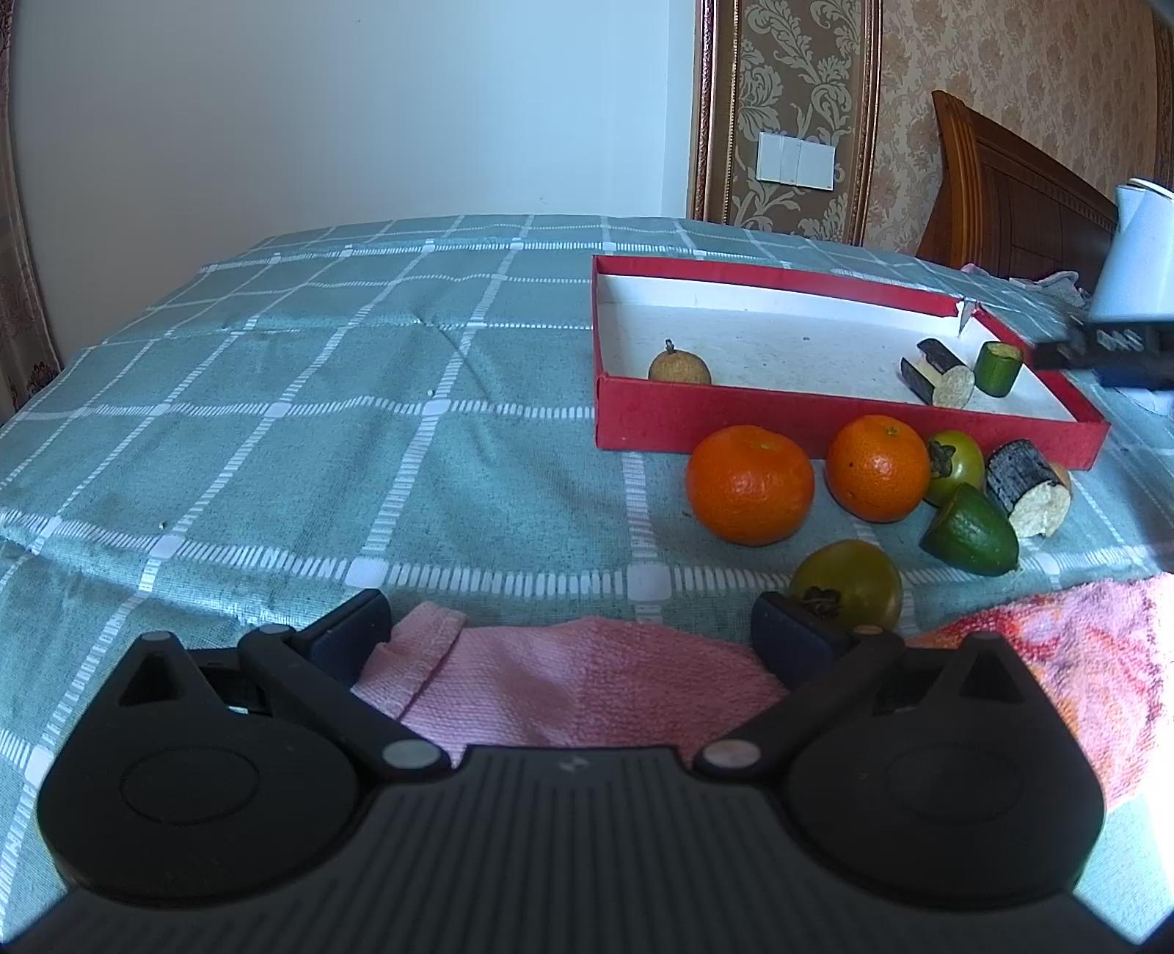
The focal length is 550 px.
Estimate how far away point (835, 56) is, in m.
0.700
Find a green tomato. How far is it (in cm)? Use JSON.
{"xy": [850, 581], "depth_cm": 13.1}
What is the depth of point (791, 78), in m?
0.718
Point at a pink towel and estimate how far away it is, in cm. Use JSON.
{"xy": [593, 680], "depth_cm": 12.0}
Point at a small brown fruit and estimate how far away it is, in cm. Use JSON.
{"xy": [670, 365], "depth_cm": 23.7}
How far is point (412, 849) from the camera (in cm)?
4.3
